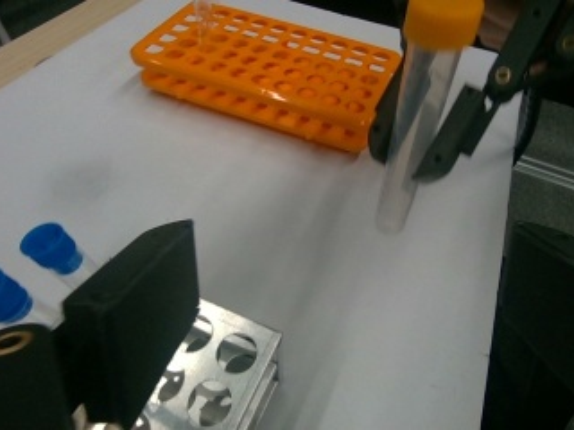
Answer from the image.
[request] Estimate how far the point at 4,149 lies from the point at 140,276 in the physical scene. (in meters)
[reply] 0.367 m
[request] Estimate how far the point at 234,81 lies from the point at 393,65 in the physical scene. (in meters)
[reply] 0.155 m
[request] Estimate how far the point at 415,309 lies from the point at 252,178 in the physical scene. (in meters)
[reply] 0.173 m
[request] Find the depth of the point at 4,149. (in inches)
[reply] 14.1 in
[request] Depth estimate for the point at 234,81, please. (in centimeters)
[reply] 34.8 cm
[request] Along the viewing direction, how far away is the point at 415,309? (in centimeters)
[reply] 27.1 cm
